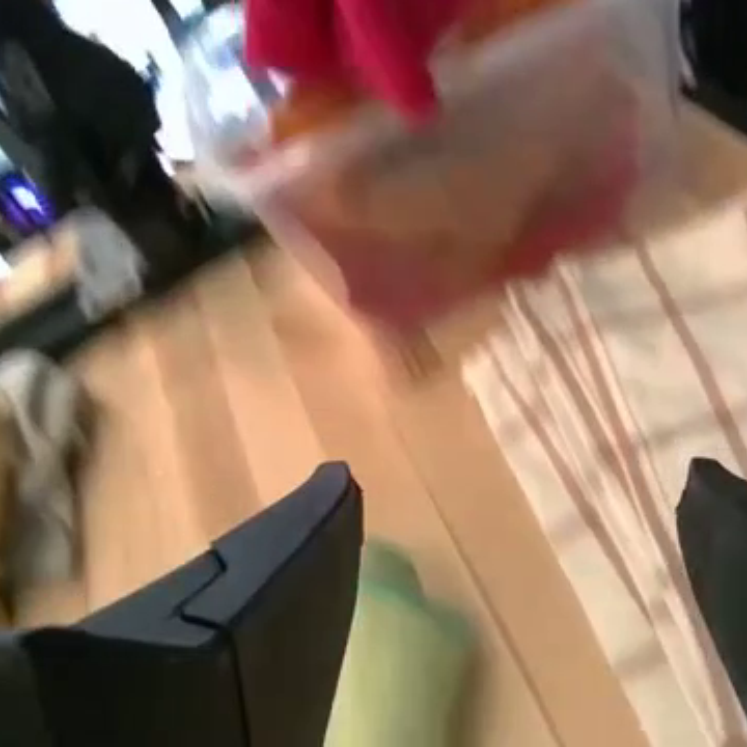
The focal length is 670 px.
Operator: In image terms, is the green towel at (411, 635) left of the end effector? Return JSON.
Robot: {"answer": true}
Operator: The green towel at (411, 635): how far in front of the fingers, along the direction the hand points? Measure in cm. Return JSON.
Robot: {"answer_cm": 11.6}
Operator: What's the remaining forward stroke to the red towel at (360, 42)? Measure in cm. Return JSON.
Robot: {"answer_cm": 19.2}
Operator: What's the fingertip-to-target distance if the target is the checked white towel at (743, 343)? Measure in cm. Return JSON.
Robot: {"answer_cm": 25.0}
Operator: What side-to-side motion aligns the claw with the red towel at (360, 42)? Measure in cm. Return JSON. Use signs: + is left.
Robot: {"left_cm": 4.8}
